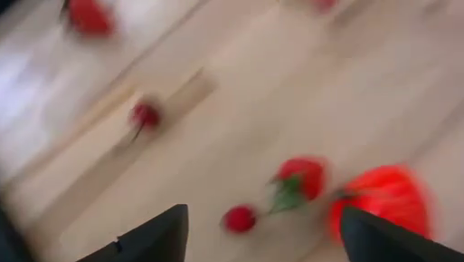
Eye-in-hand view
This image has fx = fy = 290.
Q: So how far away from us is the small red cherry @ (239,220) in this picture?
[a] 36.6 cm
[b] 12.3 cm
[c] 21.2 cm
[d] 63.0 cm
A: c
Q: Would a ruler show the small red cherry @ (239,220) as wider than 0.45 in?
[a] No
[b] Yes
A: b
